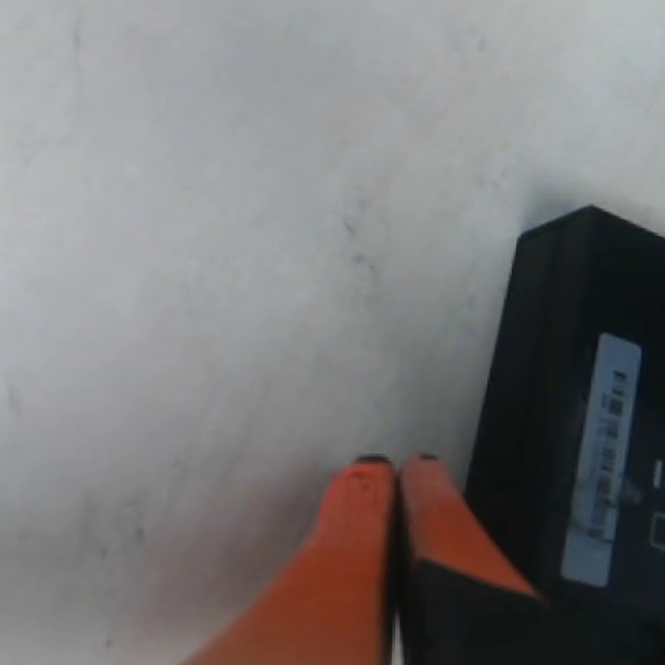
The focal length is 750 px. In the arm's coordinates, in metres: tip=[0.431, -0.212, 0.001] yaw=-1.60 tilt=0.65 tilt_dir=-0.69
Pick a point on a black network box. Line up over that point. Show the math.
Black network box: at (628, 466)
Where the gripper would land: (371, 503)
Error right in the picture ≈ 0.035 m
Error up in the picture ≈ 0.007 m
Picture right, in the arm's axes = (cos(yaw), sin(yaw)) = (cos(-1.60), sin(-1.60)) = (-0.029, -1.000)
Picture up, in the arm's axes = (-sin(yaw), cos(yaw)) = (1.000, -0.029)
Move = error right × picture right + error up × picture up = 0.035 × (-0.029, -1.000) + 0.007 × (1.000, -0.029) = (0.006, -0.035) m
Goal = tip + move = (0.431, -0.212) + (0.006, -0.035) = (0.437, -0.247) m
Distance to move = √(0.006² + (-0.035)²) = 0.036 m
Already lined up (within 0.02 m)? 0.036 ≥ 0.02, so no
